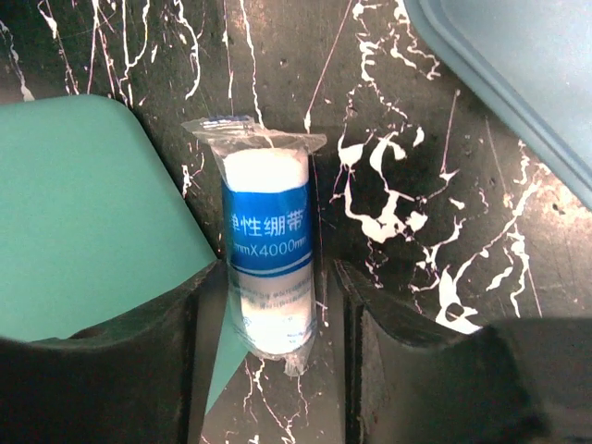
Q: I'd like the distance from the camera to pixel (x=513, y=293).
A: From where the picture was taken, pixel (x=513, y=293) is about 13.0 centimeters away.
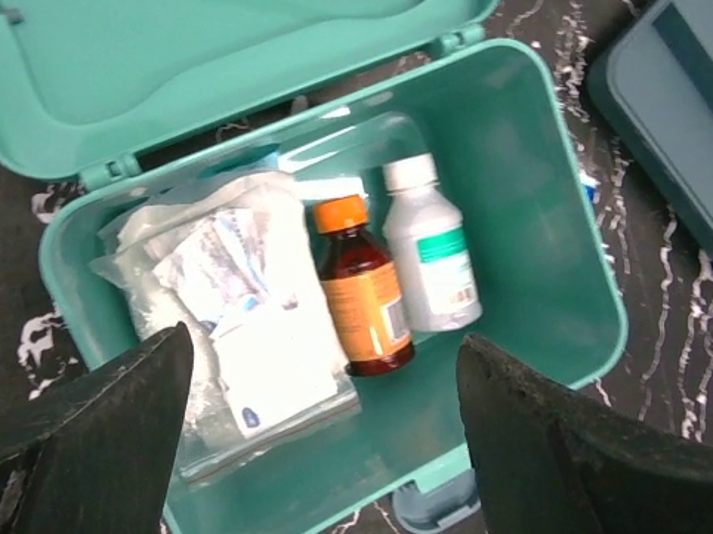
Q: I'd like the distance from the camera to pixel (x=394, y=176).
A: From where the picture was taken, pixel (x=394, y=176) is about 33.0 centimeters away.
